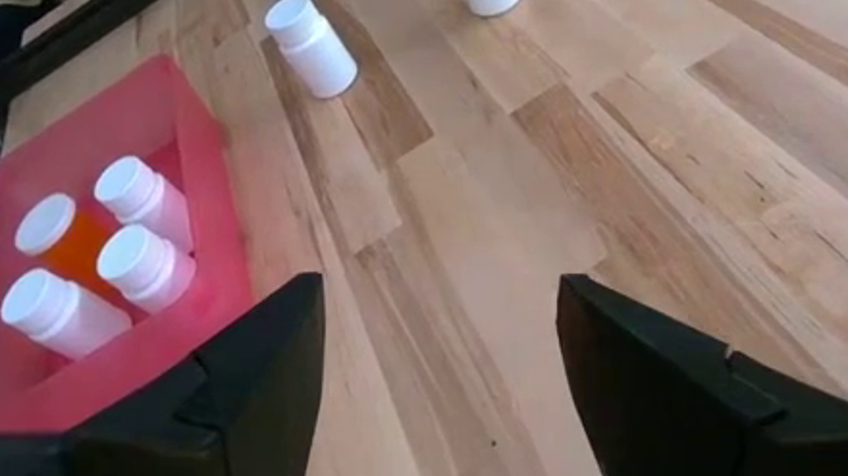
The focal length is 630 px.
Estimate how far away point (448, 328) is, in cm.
31.7
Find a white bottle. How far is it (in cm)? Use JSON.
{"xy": [64, 317], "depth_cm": 37.1}
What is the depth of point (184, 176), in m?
0.38
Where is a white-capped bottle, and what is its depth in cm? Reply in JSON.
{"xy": [322, 62], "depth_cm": 45.0}
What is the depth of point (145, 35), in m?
0.70
